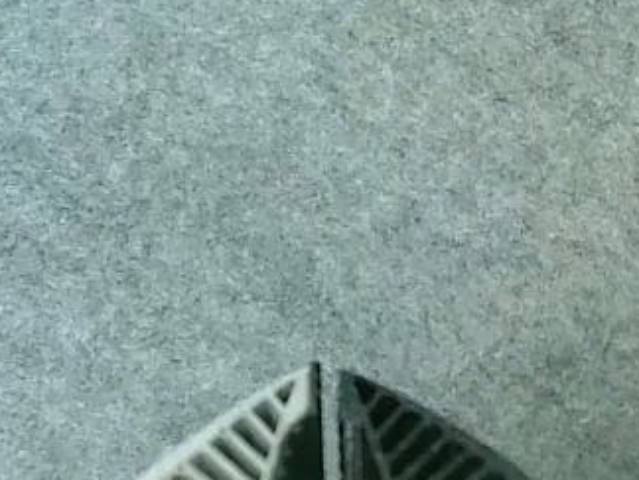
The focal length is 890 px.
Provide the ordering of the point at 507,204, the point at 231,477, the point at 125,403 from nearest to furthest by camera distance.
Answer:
the point at 231,477 → the point at 125,403 → the point at 507,204

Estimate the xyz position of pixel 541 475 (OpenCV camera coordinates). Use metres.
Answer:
(0.072, 0.076, 0.285)

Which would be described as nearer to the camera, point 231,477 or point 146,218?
point 231,477

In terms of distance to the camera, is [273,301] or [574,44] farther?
[574,44]

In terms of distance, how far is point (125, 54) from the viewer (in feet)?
1.070

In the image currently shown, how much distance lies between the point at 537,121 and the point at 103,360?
0.174 meters

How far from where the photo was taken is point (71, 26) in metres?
0.329

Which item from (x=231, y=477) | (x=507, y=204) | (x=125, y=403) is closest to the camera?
(x=231, y=477)

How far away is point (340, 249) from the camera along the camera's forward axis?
30.6 centimetres

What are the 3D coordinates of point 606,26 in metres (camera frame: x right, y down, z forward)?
(0.112, -0.083, 0.339)

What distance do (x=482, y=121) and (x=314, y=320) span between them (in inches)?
3.83

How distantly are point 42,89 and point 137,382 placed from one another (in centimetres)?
10.9

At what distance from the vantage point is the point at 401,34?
33.4 cm

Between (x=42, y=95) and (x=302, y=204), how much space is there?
3.86 inches

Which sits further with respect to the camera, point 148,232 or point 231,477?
point 148,232

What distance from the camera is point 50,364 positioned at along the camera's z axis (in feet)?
0.954

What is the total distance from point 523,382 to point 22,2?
0.222 m

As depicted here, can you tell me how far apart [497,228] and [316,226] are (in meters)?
0.064

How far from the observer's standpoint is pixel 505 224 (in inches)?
12.26

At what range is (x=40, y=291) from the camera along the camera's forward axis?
29.8 centimetres

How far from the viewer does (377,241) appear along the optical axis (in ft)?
1.009

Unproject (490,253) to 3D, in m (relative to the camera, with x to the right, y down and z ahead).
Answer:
(0.060, 0.005, 0.308)

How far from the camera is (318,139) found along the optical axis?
12.55 inches
